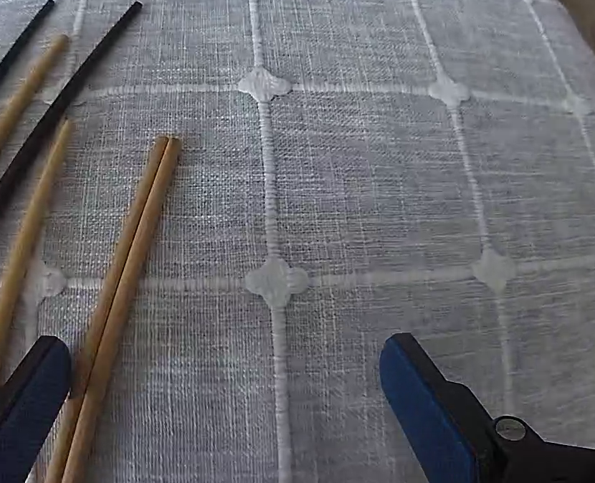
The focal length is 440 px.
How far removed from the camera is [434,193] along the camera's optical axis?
5.58 inches

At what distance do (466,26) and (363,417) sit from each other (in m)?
0.16

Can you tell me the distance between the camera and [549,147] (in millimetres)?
156

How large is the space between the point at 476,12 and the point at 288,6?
0.297 ft

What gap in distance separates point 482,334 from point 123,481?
0.370ft

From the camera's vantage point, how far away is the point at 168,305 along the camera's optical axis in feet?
0.39

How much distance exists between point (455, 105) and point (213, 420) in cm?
13.6

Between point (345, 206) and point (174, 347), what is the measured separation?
0.07 m

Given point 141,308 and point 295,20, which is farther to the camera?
point 295,20

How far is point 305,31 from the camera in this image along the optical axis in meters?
0.16

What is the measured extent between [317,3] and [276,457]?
6.51 inches

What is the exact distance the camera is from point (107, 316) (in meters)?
0.11

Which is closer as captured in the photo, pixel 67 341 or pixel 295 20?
pixel 67 341

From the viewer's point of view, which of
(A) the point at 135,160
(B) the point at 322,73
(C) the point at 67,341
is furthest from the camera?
(B) the point at 322,73

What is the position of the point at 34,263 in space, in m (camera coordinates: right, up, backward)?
(-0.077, -0.007, -0.115)

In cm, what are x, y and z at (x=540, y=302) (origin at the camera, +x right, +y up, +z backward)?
(8.4, -2.1, -13.4)

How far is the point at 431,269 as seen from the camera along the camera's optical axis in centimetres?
13.3

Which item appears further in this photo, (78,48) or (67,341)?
(78,48)

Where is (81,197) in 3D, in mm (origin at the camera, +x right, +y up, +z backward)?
(-66, 13, -125)

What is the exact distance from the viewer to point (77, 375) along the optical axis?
4.19 inches

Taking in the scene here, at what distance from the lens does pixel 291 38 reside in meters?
0.15

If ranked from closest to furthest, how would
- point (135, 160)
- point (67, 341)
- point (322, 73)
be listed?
1. point (67, 341)
2. point (135, 160)
3. point (322, 73)

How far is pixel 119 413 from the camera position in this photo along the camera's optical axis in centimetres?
10.6
